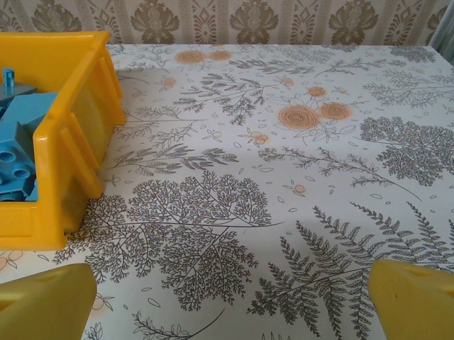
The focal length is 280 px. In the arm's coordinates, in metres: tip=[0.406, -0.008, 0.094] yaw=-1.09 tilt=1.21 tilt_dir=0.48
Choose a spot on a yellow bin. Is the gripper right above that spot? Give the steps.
Yellow bin: at (68, 134)
Where the gripper would land: (233, 336)
Offset right in the image ≈ -0.094 m
Offset up in the image ≈ 0.090 m
Image right, in the arm's axes = (cos(yaw), sin(yaw)) = (cos(-1.09), sin(-1.09)) = (0.462, -0.887)
Image up, in the arm's axes = (-sin(yaw), cos(yaw)) = (0.887, 0.462)
Move = offset right * image right + offset up * image up = -0.094 * (0.462, -0.887) + 0.090 * (0.887, 0.462) = (0.036, 0.125) m
New position = tip + move = (0.406, -0.008) + (0.036, 0.125) = (0.442, 0.117) m
Distance to move = sqrt(0.036^2 + 0.125^2) = 0.130 m
Lined up (within 0.02 m)? 0.130 >= 0.02, so no
